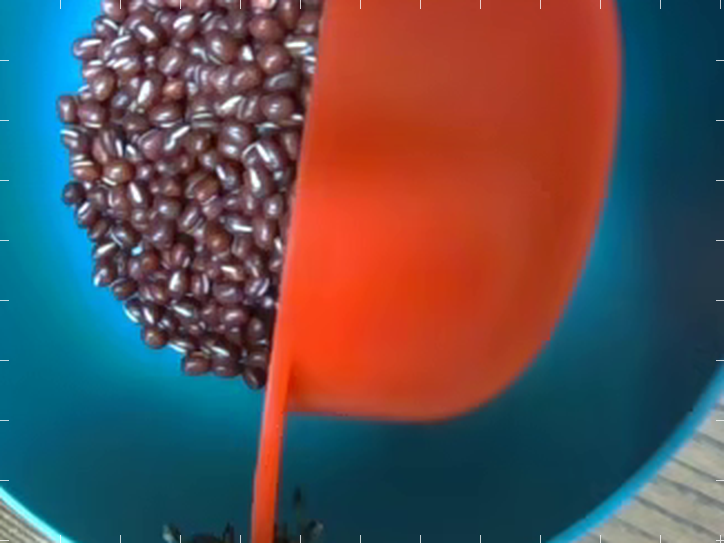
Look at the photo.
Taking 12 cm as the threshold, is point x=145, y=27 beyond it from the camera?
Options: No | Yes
Yes
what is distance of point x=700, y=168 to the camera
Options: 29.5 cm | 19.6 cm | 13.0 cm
13.0 cm
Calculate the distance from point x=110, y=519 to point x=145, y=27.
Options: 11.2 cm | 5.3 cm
11.2 cm
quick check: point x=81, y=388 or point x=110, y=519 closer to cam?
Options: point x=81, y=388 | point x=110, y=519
point x=110, y=519
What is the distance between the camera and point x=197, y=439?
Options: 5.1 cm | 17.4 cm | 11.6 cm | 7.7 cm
17.4 cm
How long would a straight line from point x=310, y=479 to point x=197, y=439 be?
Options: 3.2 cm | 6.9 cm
3.2 cm
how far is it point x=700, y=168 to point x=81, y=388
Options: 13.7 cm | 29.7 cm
13.7 cm
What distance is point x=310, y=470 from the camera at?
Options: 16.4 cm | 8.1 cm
16.4 cm
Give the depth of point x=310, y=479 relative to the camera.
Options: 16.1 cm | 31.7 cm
16.1 cm
